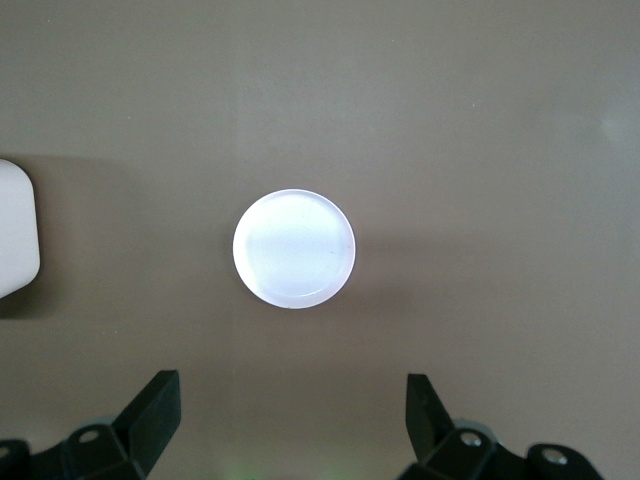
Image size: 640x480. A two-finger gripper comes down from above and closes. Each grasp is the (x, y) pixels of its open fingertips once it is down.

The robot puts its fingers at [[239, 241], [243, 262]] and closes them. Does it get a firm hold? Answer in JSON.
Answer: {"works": false, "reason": "too_narrow"}

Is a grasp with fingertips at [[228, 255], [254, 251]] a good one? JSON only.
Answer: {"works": true}

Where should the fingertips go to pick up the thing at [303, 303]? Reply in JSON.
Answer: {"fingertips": [[334, 261], [357, 268]]}

